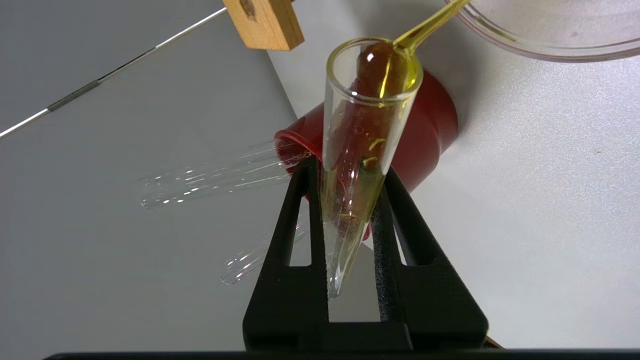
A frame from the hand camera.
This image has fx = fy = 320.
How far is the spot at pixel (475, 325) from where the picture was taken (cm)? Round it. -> 7
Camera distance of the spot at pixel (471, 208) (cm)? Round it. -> 25
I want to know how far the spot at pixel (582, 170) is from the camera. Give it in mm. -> 158
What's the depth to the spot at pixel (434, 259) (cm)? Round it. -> 8
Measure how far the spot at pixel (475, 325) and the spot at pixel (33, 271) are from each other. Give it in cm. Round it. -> 39
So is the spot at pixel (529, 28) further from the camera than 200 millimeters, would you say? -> no
